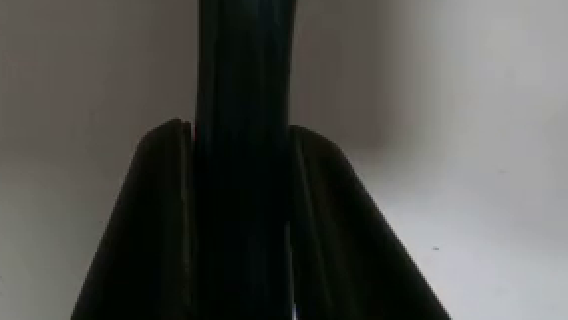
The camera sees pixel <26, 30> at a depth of 14 cm.
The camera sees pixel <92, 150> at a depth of 16 cm.
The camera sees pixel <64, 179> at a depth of 16 cm.
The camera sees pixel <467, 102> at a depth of 16 cm.
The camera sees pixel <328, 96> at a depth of 16 cm.
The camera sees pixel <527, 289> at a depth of 18 cm.
